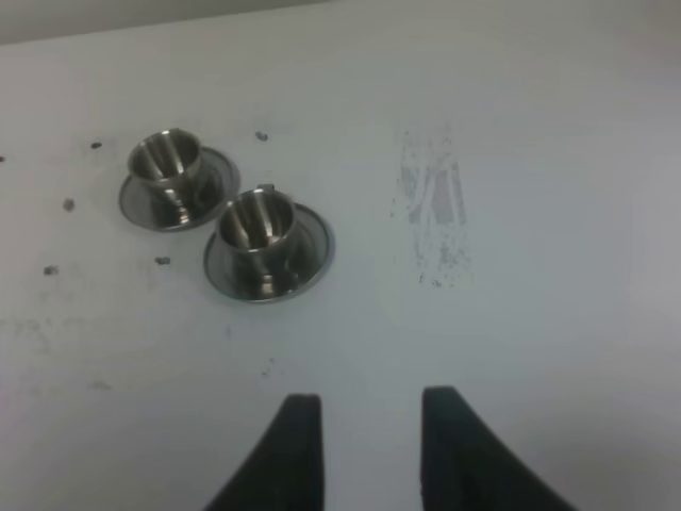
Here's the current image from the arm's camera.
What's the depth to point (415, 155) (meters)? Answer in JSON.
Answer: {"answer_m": 0.534}
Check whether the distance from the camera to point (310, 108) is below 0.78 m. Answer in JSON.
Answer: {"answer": true}
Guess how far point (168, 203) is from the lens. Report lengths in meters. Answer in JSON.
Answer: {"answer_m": 0.508}
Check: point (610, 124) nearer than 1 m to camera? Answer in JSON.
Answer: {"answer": true}
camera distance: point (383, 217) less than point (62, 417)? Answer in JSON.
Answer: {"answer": false}
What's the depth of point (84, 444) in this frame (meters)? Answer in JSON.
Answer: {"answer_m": 0.097}
